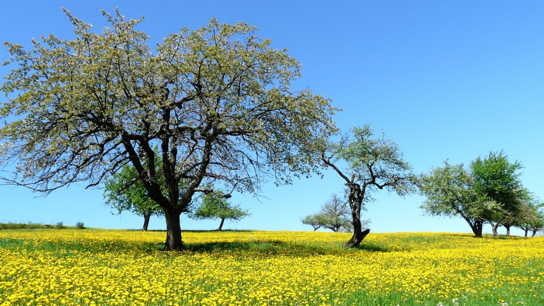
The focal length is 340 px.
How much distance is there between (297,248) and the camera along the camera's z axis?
2398 cm

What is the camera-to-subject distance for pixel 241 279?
12164 mm

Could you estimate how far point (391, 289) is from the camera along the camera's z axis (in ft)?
36.8

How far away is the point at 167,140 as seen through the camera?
2011 cm

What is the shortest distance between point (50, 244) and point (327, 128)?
1771 cm

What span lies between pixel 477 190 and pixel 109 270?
4890 centimetres

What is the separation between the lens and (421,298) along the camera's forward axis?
33.6ft

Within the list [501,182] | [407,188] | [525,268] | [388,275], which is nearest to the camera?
[388,275]

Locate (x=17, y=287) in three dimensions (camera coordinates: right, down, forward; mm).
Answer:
(-7420, 3931, 9875)

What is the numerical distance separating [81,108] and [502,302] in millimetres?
19471

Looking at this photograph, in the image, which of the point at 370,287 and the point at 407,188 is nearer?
the point at 370,287

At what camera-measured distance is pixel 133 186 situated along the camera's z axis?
4781 cm

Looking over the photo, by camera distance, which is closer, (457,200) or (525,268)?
(525,268)

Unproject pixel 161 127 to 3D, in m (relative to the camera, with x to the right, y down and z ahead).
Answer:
(-6.10, -1.40, 18.73)

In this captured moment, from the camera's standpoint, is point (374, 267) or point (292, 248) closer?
point (374, 267)

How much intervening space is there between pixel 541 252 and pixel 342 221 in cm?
5413

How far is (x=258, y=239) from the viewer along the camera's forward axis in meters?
30.8

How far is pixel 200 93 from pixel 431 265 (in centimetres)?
1505

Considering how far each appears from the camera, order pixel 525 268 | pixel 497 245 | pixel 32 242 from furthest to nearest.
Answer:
pixel 497 245 → pixel 32 242 → pixel 525 268

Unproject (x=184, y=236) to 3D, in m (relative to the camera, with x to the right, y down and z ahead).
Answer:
(-8.65, 8.29, 33.50)

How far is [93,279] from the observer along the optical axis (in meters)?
11.1

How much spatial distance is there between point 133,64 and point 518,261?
24.4 meters

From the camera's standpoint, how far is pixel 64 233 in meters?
31.9
